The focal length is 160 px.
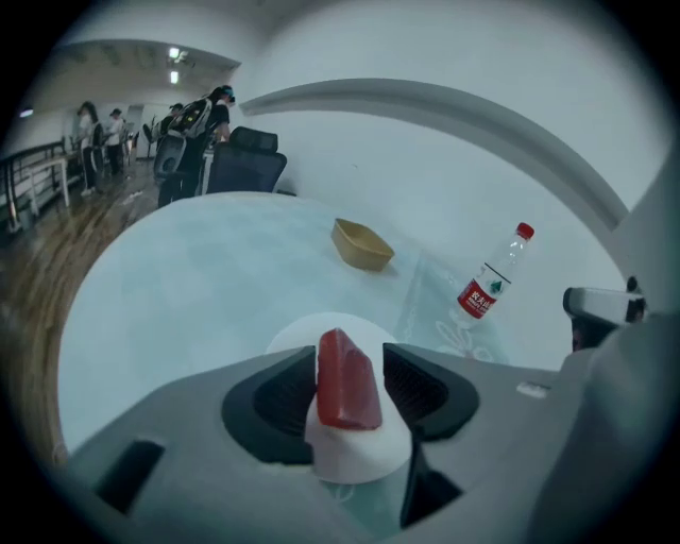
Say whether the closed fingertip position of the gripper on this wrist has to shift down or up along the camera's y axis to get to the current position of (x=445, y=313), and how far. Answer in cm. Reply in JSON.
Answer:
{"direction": "down", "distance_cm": 4.3}

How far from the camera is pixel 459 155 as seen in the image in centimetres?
57.3

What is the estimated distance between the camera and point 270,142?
3.011ft

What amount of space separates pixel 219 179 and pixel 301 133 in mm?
757

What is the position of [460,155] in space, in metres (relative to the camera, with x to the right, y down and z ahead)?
(0.567, -0.557, 0.570)

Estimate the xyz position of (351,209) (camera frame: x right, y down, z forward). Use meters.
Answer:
(0.052, -0.392, 0.989)

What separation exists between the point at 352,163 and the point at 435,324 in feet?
3.342

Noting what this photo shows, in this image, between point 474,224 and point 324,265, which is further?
point 474,224

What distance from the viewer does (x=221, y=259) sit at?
0.666ft

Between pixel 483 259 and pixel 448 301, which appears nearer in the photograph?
pixel 448 301

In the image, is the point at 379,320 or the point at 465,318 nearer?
the point at 379,320

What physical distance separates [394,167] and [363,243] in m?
0.635

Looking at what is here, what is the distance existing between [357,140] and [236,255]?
104.4 cm

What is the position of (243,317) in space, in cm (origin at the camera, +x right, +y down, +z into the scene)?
(-10.7, 5.0, 15.4)

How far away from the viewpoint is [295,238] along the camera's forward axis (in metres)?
0.339

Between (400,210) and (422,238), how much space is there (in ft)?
0.631

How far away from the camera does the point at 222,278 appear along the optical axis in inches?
7.06

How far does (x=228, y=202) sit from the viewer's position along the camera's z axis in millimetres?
370

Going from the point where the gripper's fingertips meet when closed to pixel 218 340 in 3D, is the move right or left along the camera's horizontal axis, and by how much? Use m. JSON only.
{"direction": "left", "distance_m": 0.126}

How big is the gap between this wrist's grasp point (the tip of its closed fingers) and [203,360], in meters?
0.132

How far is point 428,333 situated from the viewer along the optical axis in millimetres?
243

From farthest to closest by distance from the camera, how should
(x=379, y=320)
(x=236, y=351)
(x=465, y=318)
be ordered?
(x=465, y=318) > (x=379, y=320) > (x=236, y=351)

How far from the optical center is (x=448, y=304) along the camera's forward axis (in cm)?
35.9

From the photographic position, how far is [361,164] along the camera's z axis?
0.875 metres

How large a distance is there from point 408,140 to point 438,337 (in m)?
0.949

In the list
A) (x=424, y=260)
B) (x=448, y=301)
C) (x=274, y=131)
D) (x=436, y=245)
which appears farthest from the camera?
(x=274, y=131)

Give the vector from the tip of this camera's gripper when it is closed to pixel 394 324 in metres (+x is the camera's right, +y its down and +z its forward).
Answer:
(0.071, 0.029, 0.123)
